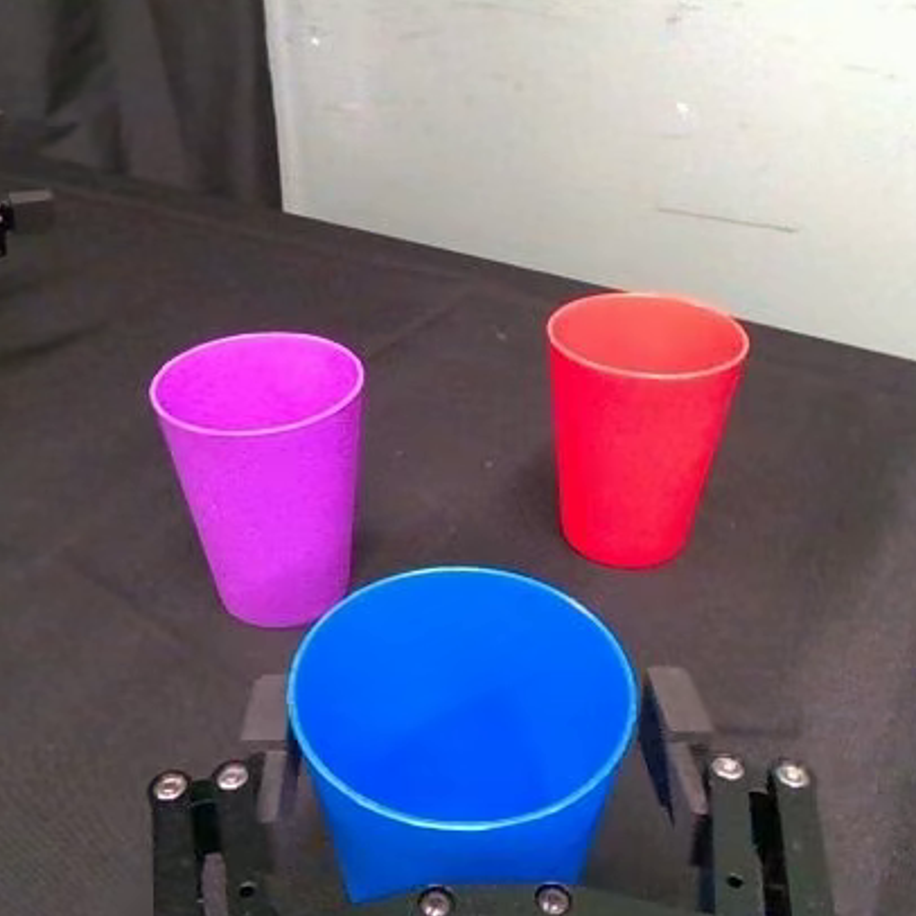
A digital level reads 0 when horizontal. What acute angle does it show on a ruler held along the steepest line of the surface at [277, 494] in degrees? 81
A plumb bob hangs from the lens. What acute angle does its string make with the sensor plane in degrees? 34
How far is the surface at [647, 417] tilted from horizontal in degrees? 83
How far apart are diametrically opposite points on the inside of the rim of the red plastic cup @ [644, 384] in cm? 6.1
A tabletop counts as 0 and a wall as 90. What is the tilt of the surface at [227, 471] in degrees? 82
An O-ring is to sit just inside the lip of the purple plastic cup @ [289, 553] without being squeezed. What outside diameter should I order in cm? 6.0
